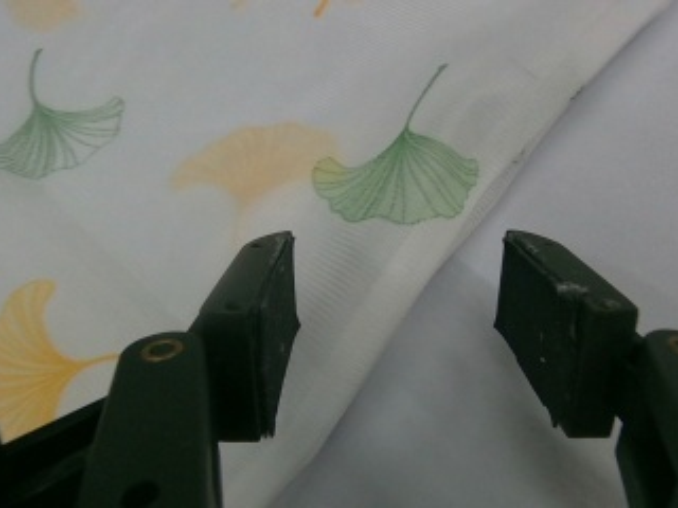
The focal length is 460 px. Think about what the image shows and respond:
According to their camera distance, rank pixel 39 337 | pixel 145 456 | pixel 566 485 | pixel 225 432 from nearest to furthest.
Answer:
pixel 145 456 → pixel 225 432 → pixel 566 485 → pixel 39 337

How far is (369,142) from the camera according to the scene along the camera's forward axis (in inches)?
5.55

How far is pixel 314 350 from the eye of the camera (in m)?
0.118

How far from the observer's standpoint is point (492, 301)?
0.379ft

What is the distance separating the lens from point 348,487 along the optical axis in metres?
0.105

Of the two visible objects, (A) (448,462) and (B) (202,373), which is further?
(A) (448,462)

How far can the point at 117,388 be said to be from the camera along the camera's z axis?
0.063 metres

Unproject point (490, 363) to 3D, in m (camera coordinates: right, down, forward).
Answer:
(0.037, 0.027, 0.110)

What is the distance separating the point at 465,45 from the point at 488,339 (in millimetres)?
95

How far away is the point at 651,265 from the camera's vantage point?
0.363 ft

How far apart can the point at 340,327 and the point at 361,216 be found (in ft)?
0.105

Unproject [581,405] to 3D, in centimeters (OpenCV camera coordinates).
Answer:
(3.9, 2.4, 7.1)

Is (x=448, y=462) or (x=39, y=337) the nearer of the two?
(x=448, y=462)

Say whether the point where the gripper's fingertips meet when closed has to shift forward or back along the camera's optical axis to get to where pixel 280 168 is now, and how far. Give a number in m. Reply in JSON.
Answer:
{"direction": "forward", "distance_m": 0.033}

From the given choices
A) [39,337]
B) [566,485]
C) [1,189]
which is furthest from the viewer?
[1,189]

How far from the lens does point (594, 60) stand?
13.0 centimetres

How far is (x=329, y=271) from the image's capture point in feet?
0.414

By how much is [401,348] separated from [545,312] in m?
0.045

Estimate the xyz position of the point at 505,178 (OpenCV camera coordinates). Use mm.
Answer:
(46, -21, 124)

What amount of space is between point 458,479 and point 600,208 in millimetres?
79

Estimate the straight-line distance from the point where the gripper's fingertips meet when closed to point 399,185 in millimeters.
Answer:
30

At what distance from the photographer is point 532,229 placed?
0.121 metres

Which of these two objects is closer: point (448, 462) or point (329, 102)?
point (448, 462)

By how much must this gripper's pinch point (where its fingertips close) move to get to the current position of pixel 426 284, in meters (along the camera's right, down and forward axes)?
(0.006, 0.002, 0.010)

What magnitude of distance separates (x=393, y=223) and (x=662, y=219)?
0.233 feet

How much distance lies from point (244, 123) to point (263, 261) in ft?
0.269

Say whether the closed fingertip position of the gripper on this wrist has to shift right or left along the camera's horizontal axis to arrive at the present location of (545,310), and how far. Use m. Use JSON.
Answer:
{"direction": "right", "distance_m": 0.019}
